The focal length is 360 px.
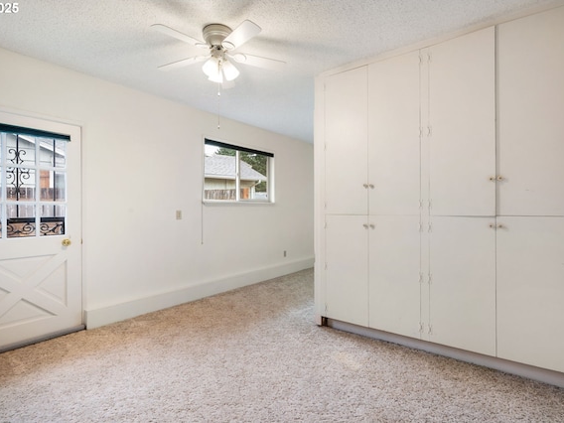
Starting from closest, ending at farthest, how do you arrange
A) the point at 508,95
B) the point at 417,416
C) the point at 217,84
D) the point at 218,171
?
the point at 417,416
the point at 508,95
the point at 217,84
the point at 218,171

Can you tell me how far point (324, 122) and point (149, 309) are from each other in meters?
2.75

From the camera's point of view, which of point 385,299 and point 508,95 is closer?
point 508,95

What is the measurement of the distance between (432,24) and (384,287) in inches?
83.2

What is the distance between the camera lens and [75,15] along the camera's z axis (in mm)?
2498

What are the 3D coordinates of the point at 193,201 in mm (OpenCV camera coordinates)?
(-1113, -132, 4499)

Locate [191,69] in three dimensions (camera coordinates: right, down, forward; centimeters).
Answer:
(-84, -132, 332)

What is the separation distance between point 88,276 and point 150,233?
761 mm

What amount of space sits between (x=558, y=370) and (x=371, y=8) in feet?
9.00

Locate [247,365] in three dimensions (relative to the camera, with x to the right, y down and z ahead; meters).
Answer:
(-0.26, 1.18, 2.72)

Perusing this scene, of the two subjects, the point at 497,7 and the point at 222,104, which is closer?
the point at 497,7

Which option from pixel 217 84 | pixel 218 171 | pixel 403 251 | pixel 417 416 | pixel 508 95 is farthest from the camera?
pixel 218 171

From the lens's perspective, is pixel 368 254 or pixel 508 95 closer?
pixel 508 95

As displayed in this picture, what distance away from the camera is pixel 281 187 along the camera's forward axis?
19.4 feet

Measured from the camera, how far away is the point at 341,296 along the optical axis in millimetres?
3368

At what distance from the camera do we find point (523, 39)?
8.02ft

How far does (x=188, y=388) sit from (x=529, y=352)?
237cm

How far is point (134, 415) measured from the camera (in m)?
2.16

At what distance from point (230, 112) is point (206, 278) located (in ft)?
7.18

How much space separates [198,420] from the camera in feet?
6.90

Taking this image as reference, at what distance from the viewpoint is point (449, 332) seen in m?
2.75

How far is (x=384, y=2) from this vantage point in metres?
2.33

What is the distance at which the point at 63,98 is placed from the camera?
11.0 feet
